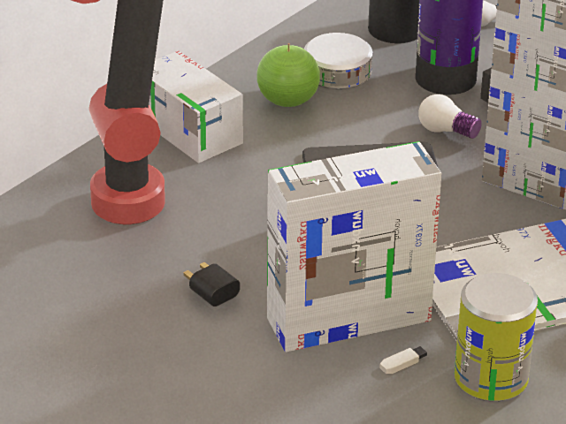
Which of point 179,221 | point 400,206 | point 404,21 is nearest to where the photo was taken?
point 400,206

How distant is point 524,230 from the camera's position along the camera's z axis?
6.906ft

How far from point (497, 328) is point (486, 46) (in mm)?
688

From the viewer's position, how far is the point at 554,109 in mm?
2086

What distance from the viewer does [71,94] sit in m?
2.441

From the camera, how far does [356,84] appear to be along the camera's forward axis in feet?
7.703

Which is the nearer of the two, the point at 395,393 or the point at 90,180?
the point at 395,393

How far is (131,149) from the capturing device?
2067 millimetres

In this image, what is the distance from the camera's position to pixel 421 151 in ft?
6.256

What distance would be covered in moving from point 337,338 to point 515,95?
35.7 centimetres

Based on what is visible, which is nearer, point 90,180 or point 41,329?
point 41,329

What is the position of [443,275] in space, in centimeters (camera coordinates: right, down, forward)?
(17.1, 6.7, 203.9)

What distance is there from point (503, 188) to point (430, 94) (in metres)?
0.212

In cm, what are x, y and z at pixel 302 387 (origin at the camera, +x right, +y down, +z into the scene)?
(1.9, 17.5, 190.5)

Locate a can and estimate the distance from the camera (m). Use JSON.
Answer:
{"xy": [495, 336], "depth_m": 1.837}

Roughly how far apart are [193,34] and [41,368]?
79.5cm

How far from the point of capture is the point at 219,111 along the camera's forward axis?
219.9 centimetres

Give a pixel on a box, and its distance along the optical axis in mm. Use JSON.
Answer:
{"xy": [195, 108], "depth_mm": 2185}

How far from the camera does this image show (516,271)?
204.5 cm
